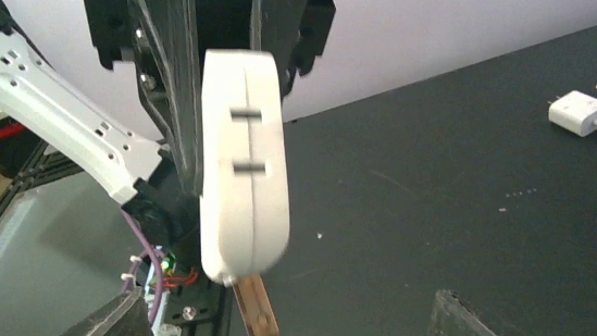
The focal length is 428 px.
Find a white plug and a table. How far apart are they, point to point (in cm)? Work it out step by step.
White plug: at (578, 113), depth: about 46.4 cm
Table: at (458, 186), depth: about 48.7 cm
Gap across the image: about 14.8 cm
Depth gap = 48.7 - 46.4 = 2.3 cm
Total distance = sqrt(gap across the image^2 + depth gap^2) = sqrt(14.8^2 + 2.3^2) = 15.0 cm
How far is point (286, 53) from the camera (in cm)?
14.8
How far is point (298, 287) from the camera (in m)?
0.47
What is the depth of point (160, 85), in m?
0.17
